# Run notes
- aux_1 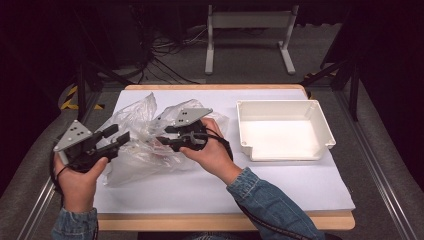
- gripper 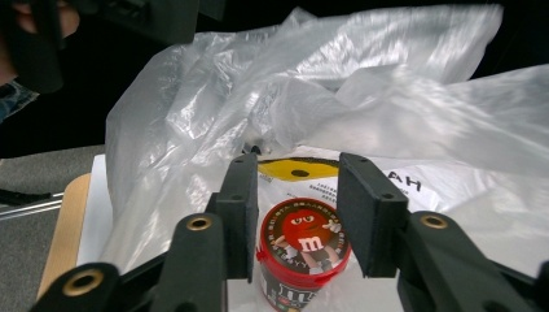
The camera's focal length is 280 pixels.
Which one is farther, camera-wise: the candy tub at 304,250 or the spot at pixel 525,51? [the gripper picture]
The spot at pixel 525,51 is deeper.

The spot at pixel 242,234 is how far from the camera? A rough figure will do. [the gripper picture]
3 inches.

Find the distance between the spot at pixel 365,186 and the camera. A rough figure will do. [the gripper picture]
3 inches or so.

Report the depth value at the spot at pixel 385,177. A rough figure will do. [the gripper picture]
The depth is 3 inches.

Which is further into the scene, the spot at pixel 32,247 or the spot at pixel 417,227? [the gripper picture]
The spot at pixel 32,247, I'd say.

